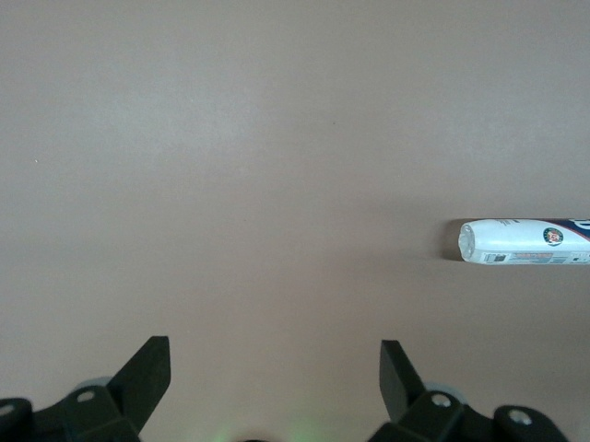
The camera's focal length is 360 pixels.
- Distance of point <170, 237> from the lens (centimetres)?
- The camera is 62.8 cm from point <170, 237>.
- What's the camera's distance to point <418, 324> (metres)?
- It's roughly 0.651 m from the lens.
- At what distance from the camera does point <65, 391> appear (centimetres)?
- It's about 68.8 cm away.
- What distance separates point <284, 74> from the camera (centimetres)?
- 57.5 cm from the camera.
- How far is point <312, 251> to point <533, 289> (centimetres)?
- Roughly 40.4 cm.
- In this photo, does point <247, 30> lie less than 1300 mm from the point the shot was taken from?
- yes
